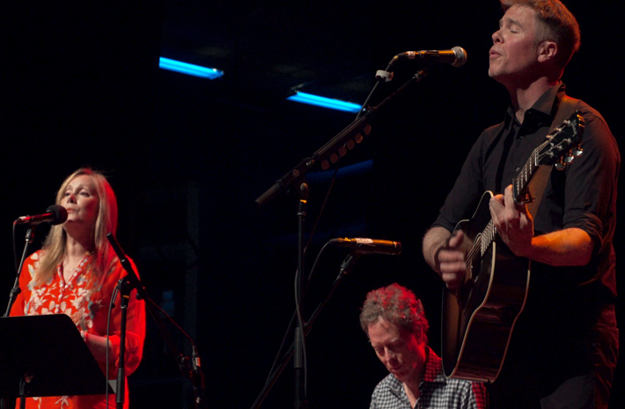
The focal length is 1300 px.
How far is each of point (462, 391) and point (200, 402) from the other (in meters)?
1.41

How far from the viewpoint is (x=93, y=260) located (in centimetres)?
629

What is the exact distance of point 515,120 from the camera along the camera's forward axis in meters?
4.43

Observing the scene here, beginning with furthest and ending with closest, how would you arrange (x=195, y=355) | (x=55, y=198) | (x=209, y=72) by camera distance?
(x=209, y=72)
(x=55, y=198)
(x=195, y=355)

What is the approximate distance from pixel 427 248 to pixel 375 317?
163cm

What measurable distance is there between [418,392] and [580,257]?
2.71m

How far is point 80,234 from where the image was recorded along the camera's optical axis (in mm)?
6424

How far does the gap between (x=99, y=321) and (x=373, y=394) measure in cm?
142

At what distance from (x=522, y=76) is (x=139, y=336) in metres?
2.49

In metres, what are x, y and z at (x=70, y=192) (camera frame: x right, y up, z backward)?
(-1.22, 0.06, -6.57)

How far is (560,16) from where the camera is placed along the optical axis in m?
4.28

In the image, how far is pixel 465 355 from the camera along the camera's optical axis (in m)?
3.89

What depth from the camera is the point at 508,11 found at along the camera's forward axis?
4.46 m

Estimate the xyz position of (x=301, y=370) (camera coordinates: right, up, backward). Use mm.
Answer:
(-37, -561, -4374)

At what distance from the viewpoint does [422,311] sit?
6.41 meters

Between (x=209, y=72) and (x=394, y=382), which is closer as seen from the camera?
(x=394, y=382)

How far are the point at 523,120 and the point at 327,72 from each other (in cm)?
1026

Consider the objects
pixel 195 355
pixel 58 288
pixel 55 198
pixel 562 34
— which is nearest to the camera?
pixel 562 34

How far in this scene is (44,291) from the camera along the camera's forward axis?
20.2 feet

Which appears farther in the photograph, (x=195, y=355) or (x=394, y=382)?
(x=394, y=382)

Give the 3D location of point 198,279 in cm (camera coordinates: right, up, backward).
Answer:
(-141, -92, -1599)

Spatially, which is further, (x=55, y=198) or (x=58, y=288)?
(x=55, y=198)

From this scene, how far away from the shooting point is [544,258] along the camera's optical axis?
3424 mm
